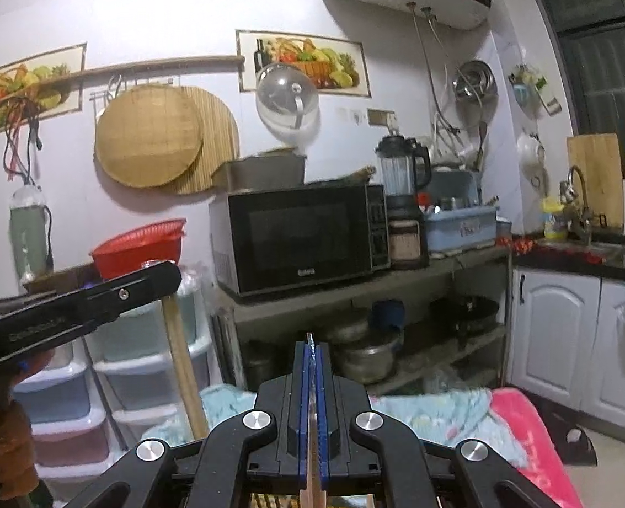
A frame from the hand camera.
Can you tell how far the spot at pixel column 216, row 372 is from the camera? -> ~88.5 cm.
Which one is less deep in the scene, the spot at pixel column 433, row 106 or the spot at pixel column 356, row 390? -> The spot at pixel column 356, row 390.
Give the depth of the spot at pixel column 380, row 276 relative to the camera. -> ~102.1 cm.
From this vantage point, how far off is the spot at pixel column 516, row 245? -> ~125.6 cm.
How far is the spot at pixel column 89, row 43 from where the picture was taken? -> ~87.5 cm.
